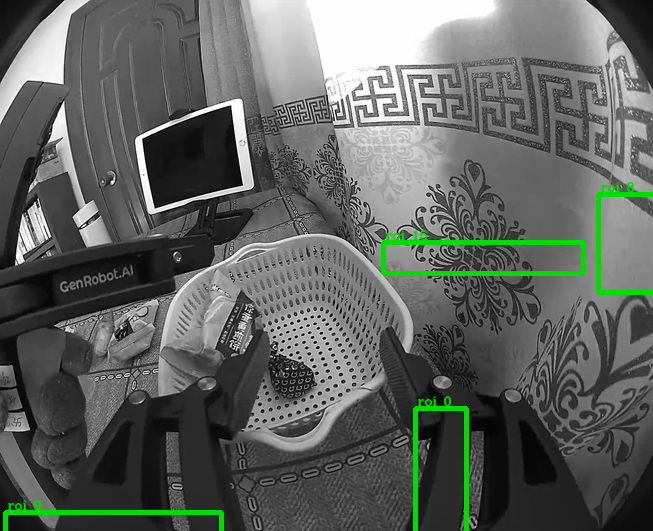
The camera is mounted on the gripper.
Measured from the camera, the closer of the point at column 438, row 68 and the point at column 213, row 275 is the point at column 438, row 68.
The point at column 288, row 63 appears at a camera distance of 323 millimetres.
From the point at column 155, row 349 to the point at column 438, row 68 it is 381 millimetres.
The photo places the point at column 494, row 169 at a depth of 119 millimetres.
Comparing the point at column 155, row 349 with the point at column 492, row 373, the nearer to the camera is the point at column 492, row 373.
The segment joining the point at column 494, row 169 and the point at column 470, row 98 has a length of 49 millimetres.
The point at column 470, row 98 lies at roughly 111 millimetres from the camera.
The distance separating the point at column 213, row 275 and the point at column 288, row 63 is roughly 379 millimetres.
